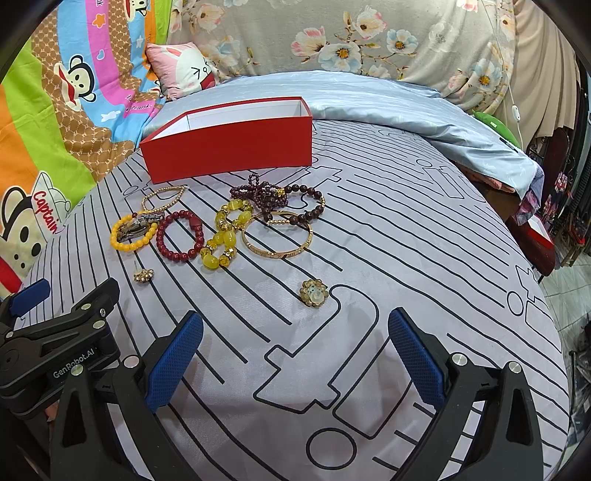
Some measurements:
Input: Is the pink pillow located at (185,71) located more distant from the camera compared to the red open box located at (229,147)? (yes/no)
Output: yes
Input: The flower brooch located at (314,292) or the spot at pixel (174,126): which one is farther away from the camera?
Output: spot at pixel (174,126)
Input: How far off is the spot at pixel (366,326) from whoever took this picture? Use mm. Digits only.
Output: 132
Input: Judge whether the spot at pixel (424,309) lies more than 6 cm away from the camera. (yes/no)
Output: yes
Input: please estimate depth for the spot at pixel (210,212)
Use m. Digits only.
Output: 0.218
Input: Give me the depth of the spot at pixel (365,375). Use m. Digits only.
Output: 0.110
